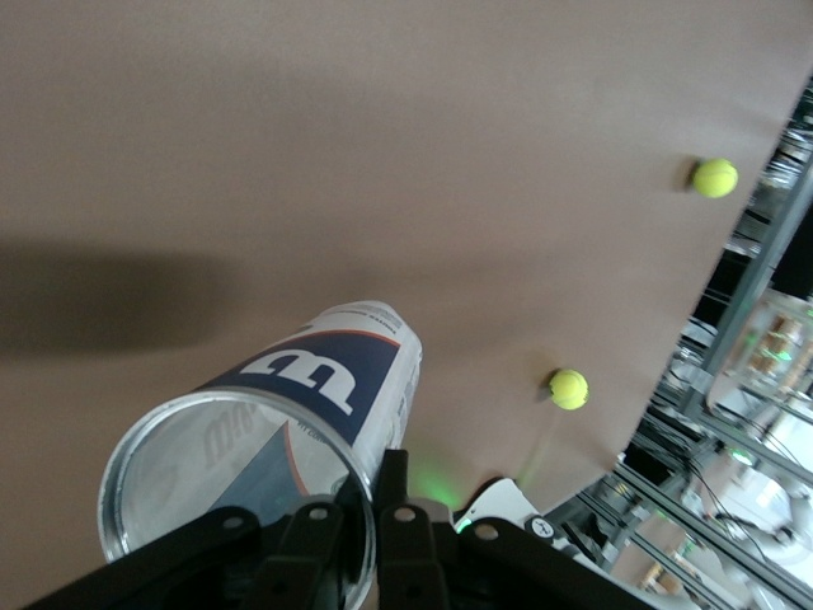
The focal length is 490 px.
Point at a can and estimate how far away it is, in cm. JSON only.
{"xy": [306, 416], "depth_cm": 13.0}
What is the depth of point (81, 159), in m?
0.298
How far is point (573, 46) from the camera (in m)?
0.534
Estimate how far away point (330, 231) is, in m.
0.438
